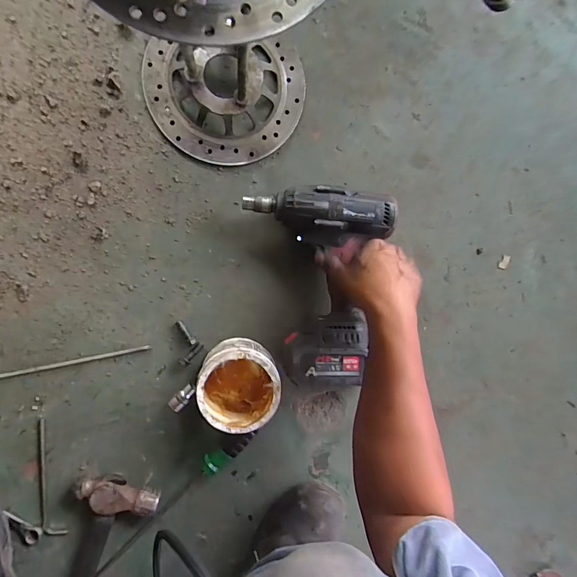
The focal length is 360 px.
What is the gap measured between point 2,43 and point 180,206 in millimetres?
292

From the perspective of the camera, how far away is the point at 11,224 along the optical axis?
0.47 m

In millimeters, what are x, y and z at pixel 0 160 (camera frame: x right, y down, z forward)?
(-367, -163, 462)

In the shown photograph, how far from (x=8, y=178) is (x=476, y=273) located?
0.67 metres

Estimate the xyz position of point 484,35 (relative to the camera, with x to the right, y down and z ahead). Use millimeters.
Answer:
(294, -379, 543)

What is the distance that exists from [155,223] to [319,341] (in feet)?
0.90

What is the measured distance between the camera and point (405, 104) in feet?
1.75

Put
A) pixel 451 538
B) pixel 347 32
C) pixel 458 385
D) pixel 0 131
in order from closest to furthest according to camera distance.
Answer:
pixel 451 538 < pixel 0 131 < pixel 347 32 < pixel 458 385

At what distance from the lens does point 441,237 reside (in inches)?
21.47

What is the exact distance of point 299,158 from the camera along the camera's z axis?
519 mm

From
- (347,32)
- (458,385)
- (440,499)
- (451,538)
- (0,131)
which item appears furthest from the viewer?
(458,385)

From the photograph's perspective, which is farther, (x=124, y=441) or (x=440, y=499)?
(x=124, y=441)

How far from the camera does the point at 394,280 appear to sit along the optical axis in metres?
0.38

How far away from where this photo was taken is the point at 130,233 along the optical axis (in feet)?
1.61

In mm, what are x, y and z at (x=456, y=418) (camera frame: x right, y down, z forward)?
(274, 211, 591)

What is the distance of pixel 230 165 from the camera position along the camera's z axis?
505 mm

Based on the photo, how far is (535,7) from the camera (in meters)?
0.55

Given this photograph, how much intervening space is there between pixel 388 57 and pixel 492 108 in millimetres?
178

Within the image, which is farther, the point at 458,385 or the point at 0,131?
the point at 458,385

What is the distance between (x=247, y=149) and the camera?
504mm

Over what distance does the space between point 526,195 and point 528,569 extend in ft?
1.99

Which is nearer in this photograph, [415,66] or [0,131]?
[0,131]

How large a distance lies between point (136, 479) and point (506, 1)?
765mm
